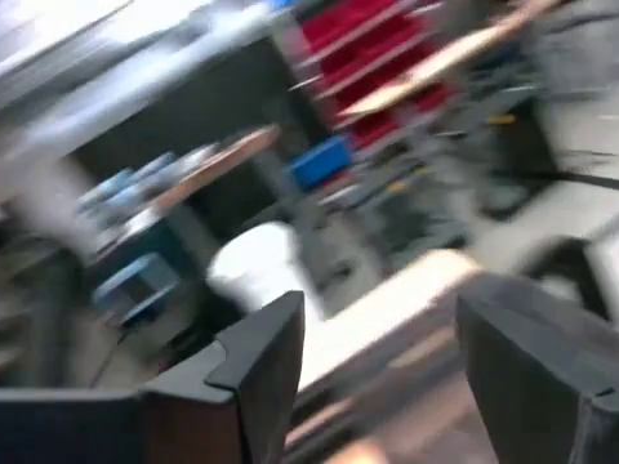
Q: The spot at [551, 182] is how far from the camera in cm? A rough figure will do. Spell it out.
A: Two hundred ten centimetres
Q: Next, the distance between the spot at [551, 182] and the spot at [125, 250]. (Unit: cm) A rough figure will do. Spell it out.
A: Two hundred twenty-eight centimetres
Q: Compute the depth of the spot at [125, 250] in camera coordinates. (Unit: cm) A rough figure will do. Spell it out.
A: Two hundred twenty-six centimetres
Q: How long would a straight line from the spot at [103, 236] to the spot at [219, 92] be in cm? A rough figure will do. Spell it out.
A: Two hundred nine centimetres
